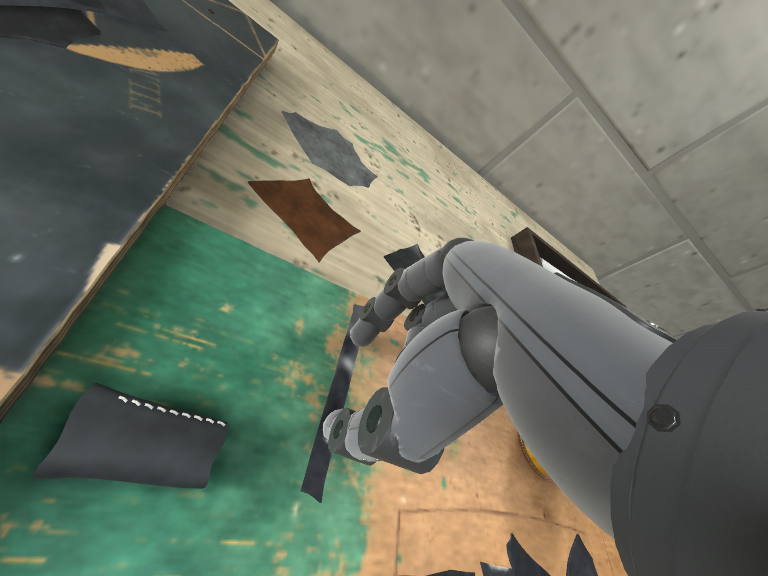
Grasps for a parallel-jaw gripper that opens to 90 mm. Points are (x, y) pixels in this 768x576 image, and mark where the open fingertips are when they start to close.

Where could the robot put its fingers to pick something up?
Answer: [[108, 525], [176, 380]]

